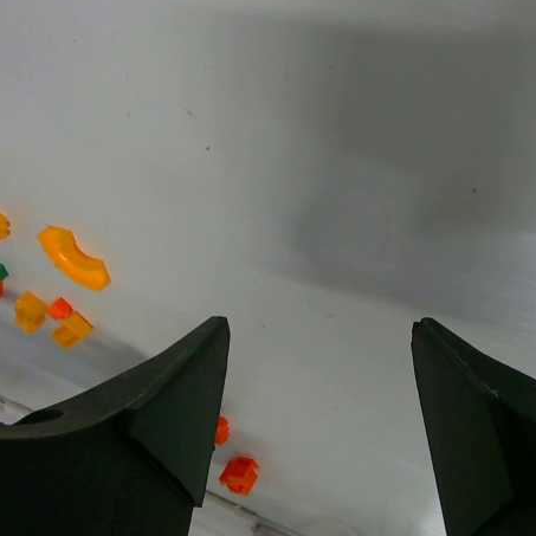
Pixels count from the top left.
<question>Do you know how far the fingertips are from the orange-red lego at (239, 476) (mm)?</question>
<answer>Approximately 226 mm</answer>
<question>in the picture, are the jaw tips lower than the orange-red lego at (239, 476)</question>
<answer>No</answer>
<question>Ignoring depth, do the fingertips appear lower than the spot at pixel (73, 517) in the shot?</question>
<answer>No</answer>
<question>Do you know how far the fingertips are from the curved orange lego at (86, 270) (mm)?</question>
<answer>Approximately 169 mm</answer>
